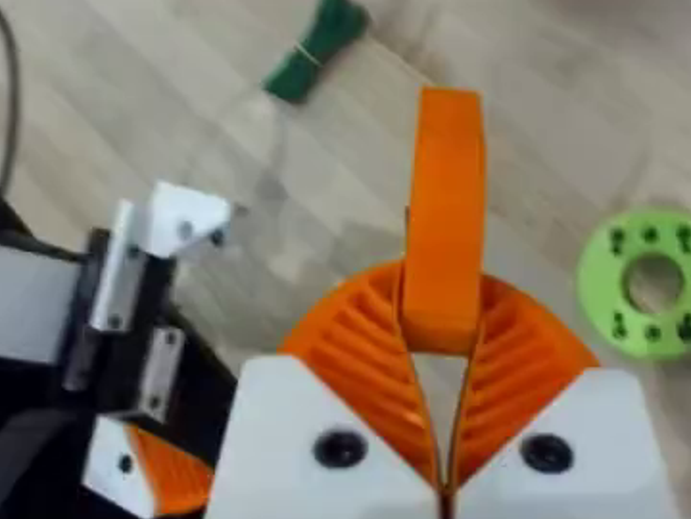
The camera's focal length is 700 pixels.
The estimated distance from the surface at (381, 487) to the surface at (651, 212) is 35.1 centimetres.
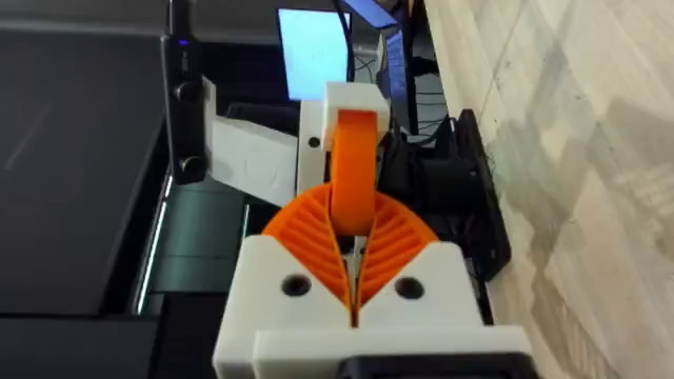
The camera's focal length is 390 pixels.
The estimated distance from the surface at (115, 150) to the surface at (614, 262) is 325.7 centimetres.
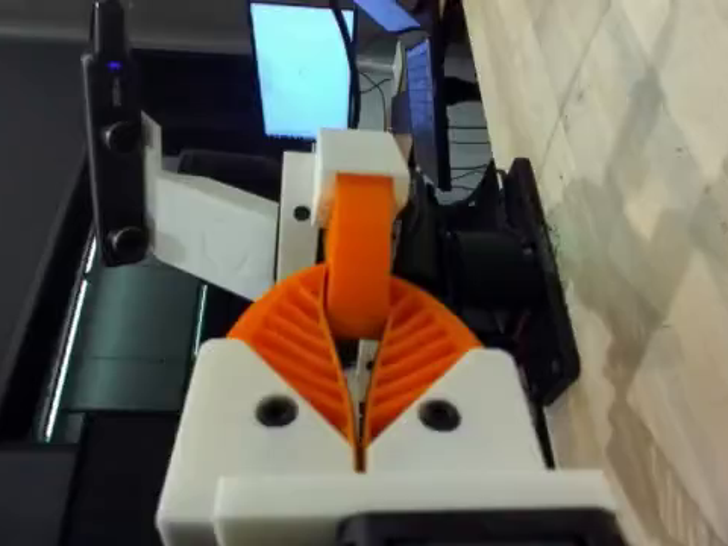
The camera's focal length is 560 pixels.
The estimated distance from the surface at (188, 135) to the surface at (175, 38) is 77.8 centimetres.
